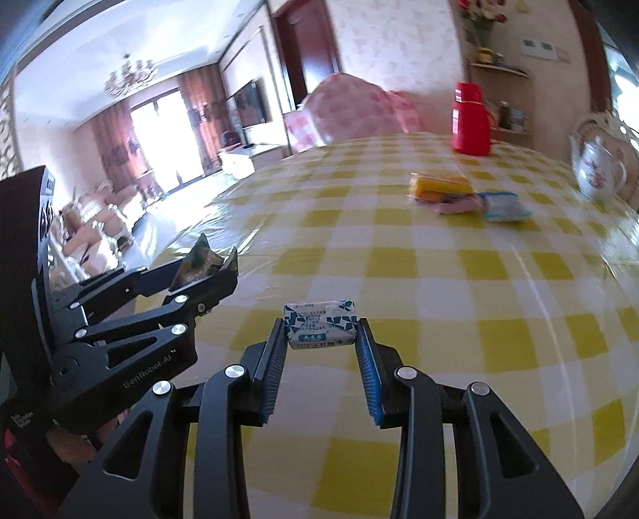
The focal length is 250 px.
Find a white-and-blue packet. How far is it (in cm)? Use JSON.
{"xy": [319, 324], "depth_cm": 11.6}
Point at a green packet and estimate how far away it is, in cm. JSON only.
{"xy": [199, 263], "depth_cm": 16.1}
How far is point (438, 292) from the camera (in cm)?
22.4
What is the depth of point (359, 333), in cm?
10.8
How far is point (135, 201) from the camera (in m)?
3.288
